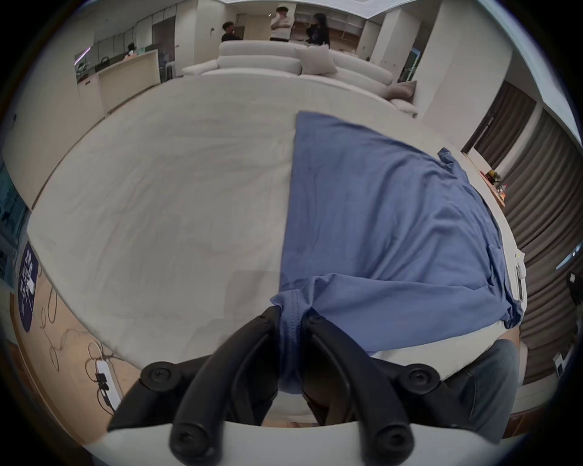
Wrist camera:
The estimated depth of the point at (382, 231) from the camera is twenty centimetres.
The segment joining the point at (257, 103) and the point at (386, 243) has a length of thirty-nine centimetres.
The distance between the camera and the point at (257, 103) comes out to thirty-two centimetres.
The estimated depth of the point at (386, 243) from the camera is twenty centimetres.
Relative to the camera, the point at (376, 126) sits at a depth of thirty-seven centimetres.
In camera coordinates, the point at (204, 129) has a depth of twenty-four centimetres.
